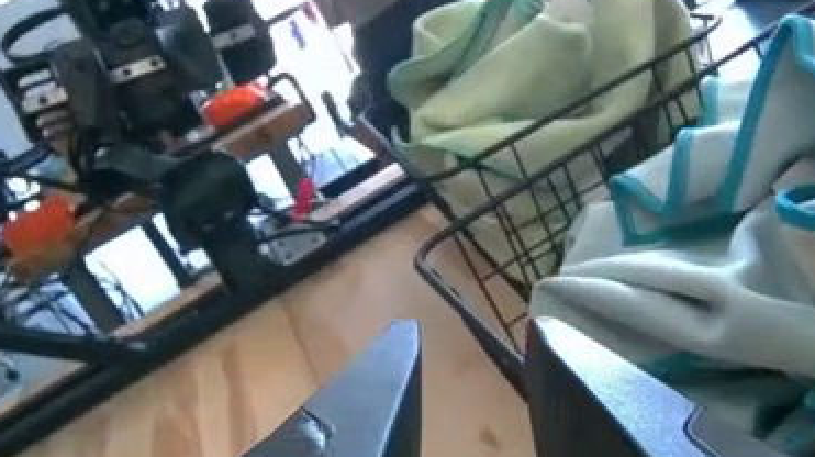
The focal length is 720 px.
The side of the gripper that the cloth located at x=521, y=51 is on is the right.
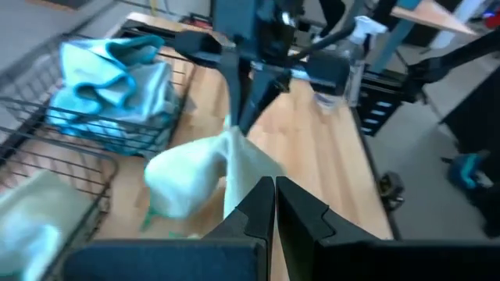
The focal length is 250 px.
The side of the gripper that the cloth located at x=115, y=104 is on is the left.
